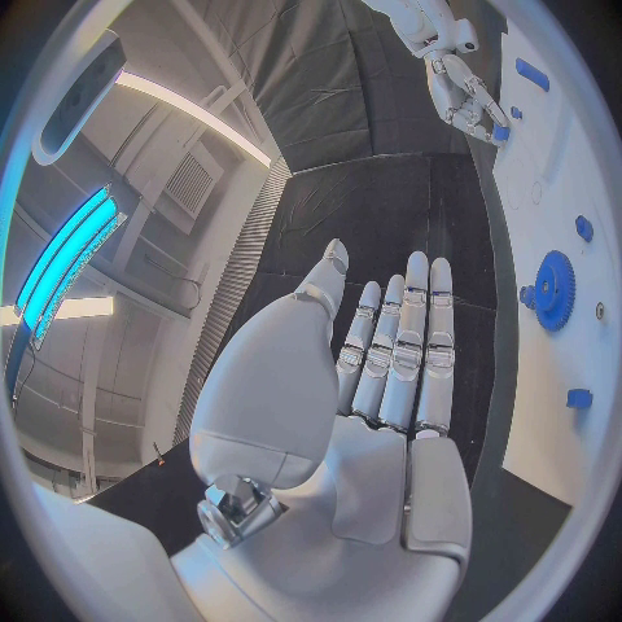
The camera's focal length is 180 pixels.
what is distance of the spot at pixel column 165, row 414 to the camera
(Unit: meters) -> 1.434 m
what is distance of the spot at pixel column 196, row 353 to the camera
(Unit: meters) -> 1.514 m
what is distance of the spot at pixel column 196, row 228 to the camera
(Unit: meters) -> 1.835 m
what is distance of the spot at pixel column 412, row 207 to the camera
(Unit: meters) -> 0.772 m
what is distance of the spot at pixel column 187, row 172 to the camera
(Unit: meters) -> 1.557 m
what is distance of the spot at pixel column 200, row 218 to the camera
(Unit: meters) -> 1.849 m
